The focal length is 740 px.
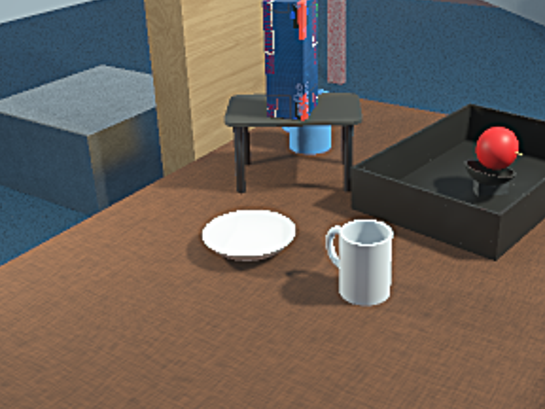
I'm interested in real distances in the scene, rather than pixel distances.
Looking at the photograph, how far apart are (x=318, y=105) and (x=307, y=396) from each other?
1.941ft

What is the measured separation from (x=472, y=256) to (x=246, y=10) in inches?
59.82

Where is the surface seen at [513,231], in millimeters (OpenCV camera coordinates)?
(353, 40, 1065)

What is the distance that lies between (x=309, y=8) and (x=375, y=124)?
44.2 centimetres

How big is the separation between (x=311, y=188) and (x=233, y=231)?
20.3 centimetres

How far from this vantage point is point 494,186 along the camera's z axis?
1214 mm

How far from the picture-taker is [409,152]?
128.5 cm

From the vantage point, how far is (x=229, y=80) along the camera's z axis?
2370 millimetres

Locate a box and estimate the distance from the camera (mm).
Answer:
(290, 53), 1154 mm

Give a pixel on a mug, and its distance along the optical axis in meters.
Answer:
(364,260), 0.931 meters

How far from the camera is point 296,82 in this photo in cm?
117.3

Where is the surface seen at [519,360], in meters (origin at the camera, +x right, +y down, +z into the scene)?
(0.288, 0.182, 0.852)

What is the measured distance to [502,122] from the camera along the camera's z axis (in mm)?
1374

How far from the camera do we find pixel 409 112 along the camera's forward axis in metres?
1.590

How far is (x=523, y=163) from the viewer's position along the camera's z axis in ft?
4.357

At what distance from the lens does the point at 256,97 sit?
1.310 m

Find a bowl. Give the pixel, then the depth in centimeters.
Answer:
(248, 235), 113.0 centimeters
